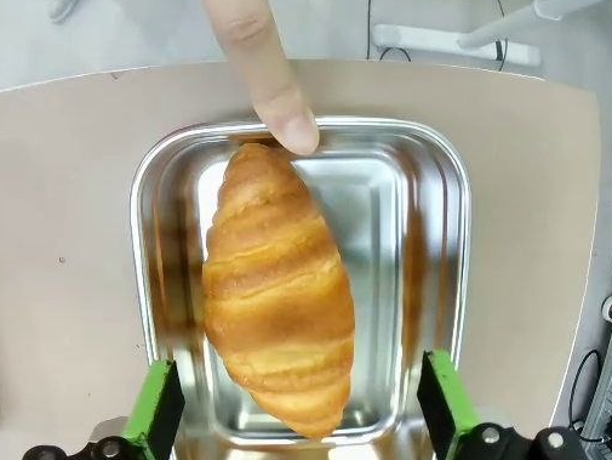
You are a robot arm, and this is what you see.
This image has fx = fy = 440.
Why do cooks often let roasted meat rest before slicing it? Resting helps the meat hold on to its juices, so less runs out when it is cut.
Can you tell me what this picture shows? A person's finger points at a croissant lying in a shiny metal tray on a beige table, with a robot gripper's black and green jaws at the bottom of the view.
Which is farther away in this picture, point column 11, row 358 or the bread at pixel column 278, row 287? point column 11, row 358
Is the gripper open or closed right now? It's open.
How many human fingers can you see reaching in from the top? There is one finger reaching in.
